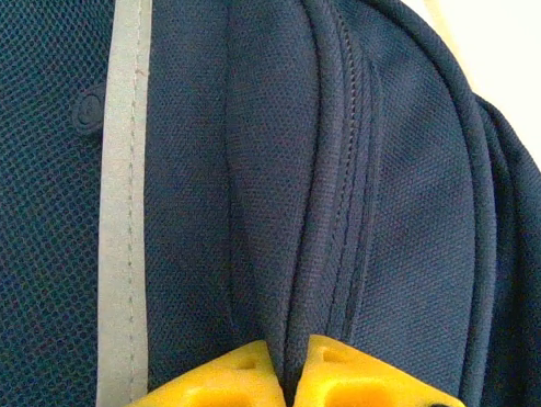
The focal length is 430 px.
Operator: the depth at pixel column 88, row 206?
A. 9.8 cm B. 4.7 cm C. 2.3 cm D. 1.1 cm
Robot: A
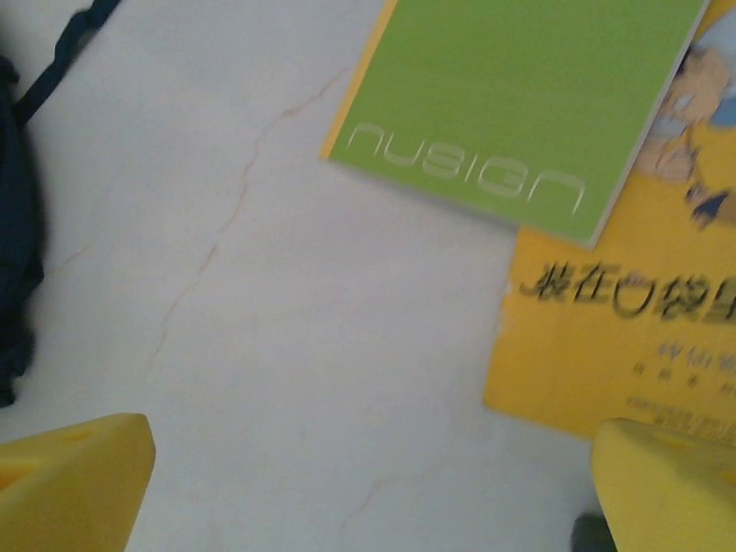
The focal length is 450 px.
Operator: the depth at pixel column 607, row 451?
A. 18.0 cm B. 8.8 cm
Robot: B
